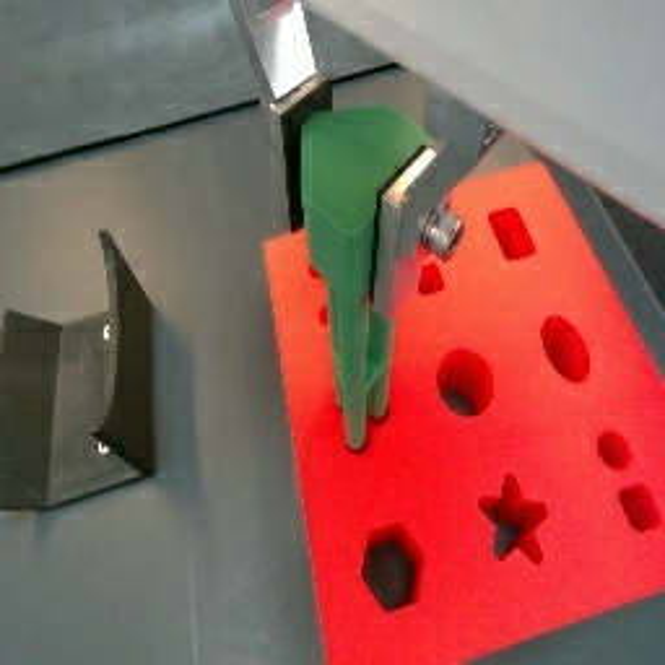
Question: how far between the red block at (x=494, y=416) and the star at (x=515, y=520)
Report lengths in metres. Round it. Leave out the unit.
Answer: 0.05

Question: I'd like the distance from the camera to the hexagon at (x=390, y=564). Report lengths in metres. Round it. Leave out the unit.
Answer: 0.26

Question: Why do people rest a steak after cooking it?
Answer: Resting lets the juices settle back through the meat so less runs out when it's cut.

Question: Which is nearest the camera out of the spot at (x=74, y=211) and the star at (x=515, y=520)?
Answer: star at (x=515, y=520)

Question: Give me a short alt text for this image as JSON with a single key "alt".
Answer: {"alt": "A gripper holding a green pronged part over a red board with shaped holes, beside a dark angled bracket on a grey surface"}

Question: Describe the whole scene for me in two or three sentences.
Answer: A metal gripper is holding a green part with several prongs, with the prong tips at holes in a bright red board. The board has other cutouts too, including round, oval, rectangular and star-shaped ones. A dark, open angled piece sits to the left on a grey work surface.

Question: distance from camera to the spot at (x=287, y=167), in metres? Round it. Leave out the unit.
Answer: 0.14

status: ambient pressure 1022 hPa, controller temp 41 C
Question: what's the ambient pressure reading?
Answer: 1022 hPa

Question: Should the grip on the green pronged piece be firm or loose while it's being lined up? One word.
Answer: Firm

